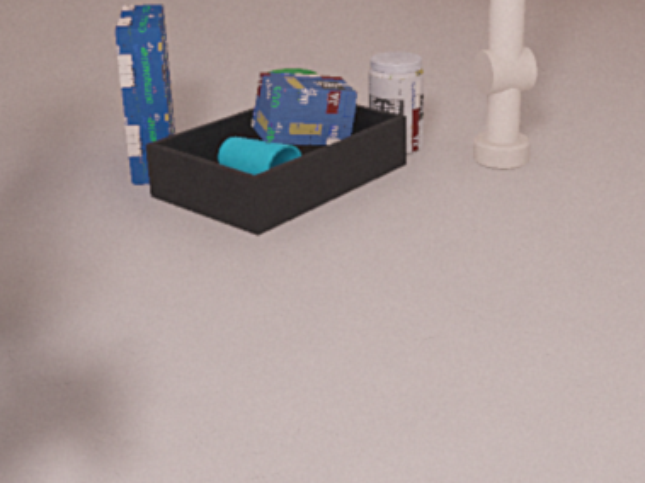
Q: Determine whether the jar located at [399, 90] is positioned at a distance of less than 1.9 m from the camera.
A: yes
Q: Which is more close to camera, the box located at [303, 109] or pixel [429, 96]?
A: box located at [303, 109]
Q: From where the camera sits, does pixel [245, 193] lie nearer than pixel [416, 126]?
A: yes
